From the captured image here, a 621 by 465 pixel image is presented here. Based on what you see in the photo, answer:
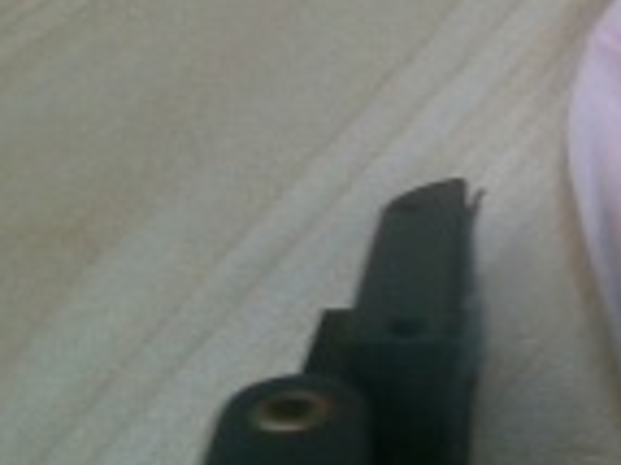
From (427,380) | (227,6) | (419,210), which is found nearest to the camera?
(427,380)

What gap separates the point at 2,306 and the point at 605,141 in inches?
2.96

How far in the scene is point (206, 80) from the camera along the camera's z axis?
0.130 metres

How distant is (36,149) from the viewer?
0.130 m

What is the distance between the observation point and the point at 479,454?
0.110m

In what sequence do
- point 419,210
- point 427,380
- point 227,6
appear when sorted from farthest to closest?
point 227,6 > point 419,210 > point 427,380

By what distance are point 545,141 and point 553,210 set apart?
0.012 meters

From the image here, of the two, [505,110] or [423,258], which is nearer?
[423,258]

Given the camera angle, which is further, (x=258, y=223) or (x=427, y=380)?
(x=258, y=223)

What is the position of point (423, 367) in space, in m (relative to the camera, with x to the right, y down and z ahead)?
(0.009, 0.011, 0.075)

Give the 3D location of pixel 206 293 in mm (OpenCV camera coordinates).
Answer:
(-12, 7, 121)

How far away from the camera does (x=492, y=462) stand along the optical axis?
109mm

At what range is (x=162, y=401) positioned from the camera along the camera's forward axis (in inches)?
4.61

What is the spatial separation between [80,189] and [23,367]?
0.91 inches

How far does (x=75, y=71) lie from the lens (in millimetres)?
133

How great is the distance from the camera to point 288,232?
0.122 metres

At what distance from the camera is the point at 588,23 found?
12.6 cm

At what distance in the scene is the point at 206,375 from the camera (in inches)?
4.61

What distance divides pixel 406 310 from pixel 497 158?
4.8 cm

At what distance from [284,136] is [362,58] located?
15 millimetres

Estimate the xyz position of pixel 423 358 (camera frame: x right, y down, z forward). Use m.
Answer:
(0.009, 0.010, 0.075)
